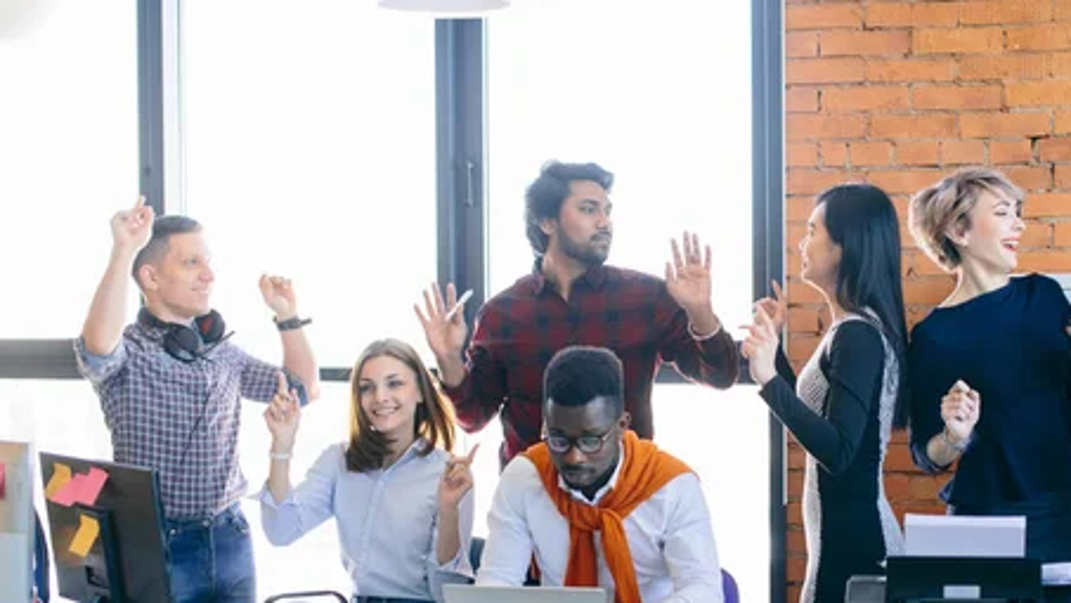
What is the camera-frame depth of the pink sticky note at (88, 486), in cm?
319.7
